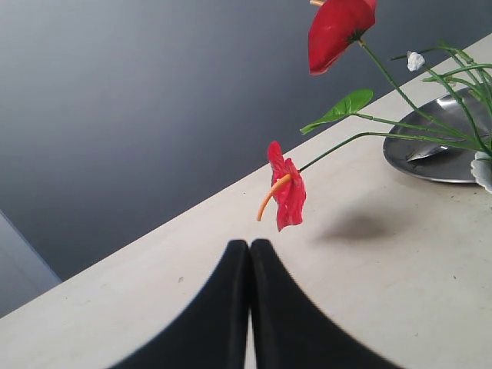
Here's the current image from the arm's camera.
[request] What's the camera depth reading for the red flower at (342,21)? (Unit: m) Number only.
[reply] 0.372
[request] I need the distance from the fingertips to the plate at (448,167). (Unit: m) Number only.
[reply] 0.440
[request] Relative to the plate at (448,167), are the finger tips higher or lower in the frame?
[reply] lower
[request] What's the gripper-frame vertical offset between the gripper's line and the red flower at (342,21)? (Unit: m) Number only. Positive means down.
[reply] -0.075
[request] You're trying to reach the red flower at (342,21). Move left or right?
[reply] right
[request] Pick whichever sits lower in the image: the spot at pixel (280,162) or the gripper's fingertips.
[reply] the gripper's fingertips
